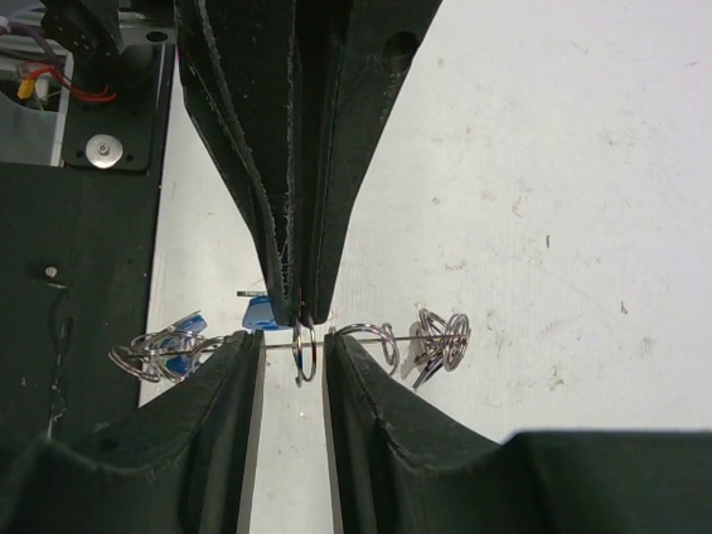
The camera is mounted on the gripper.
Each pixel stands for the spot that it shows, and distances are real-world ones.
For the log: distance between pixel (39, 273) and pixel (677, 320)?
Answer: 55.8 centimetres
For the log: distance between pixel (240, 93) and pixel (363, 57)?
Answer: 2.6 centimetres
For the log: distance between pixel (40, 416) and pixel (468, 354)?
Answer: 34.6 centimetres
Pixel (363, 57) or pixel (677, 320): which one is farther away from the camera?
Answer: pixel (677, 320)
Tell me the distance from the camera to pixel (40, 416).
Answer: 38.6 centimetres
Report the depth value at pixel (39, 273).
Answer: 40.4 centimetres
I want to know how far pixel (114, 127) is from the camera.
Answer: 43.4 centimetres
